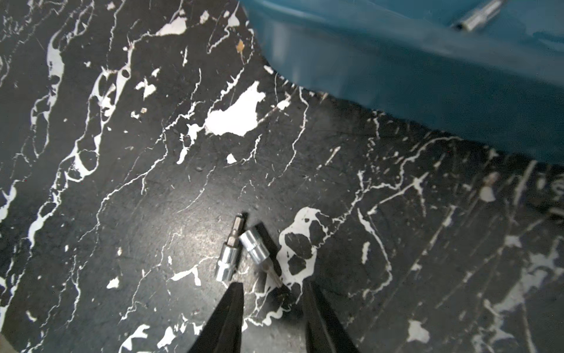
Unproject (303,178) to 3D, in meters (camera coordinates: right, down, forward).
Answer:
(0.017, 0.000, 0.114)

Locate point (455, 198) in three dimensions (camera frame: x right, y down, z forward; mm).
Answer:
(94, 9, 101)

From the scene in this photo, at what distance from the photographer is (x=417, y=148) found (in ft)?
0.35

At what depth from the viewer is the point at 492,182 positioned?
99 mm

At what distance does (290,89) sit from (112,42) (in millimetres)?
135

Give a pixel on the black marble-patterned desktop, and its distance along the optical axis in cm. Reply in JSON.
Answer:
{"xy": [152, 183], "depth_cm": 13.0}

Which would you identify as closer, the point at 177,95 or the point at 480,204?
the point at 480,204

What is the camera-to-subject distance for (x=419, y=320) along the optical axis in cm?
10.1

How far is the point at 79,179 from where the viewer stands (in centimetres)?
13.9

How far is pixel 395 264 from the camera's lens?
4.10 inches

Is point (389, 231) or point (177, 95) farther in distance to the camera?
point (177, 95)

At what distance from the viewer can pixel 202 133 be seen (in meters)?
0.13

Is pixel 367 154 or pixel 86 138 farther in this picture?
pixel 86 138

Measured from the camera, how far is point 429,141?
4.12 inches

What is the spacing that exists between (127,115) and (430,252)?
0.655 ft

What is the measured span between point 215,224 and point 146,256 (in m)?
0.05

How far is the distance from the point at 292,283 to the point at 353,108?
0.10 metres

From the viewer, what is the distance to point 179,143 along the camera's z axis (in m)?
0.13
